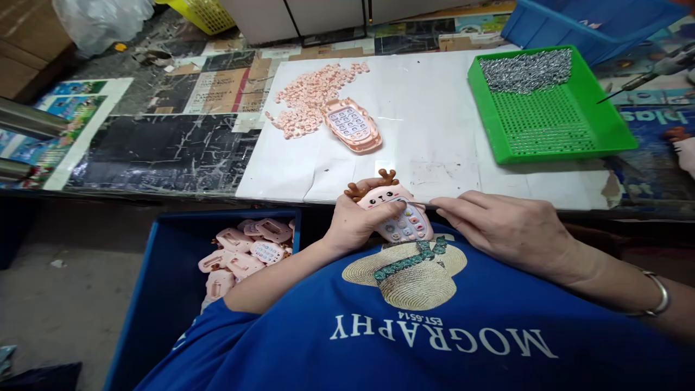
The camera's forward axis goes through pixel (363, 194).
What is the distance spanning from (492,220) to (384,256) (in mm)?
115

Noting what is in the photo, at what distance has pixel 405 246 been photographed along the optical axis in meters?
0.200

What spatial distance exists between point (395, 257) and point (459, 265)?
61mm

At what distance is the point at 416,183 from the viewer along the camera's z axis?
26.3 cm

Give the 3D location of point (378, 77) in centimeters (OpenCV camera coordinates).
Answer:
(2.9, -30.4, 33.4)

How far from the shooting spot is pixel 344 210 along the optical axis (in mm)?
203

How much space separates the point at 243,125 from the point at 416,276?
0.436 meters

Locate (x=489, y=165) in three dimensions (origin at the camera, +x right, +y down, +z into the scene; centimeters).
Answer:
(19.2, -5.9, 26.1)

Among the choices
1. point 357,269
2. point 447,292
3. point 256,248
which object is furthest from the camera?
point 256,248

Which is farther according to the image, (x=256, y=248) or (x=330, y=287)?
(x=256, y=248)

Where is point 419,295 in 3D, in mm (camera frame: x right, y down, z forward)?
(47, 112, 144)

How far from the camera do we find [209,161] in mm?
320

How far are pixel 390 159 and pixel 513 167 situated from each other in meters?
0.179

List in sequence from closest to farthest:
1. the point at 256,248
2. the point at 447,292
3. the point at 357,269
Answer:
1. the point at 447,292
2. the point at 357,269
3. the point at 256,248

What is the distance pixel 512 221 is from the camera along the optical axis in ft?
0.464

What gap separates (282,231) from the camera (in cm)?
54.4

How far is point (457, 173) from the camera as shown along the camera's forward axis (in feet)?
0.861

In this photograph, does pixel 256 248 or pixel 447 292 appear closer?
pixel 447 292

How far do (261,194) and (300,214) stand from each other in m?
0.158

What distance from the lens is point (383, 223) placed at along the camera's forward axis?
0.209 m

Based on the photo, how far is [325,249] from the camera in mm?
201

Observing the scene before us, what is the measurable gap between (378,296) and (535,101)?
422mm
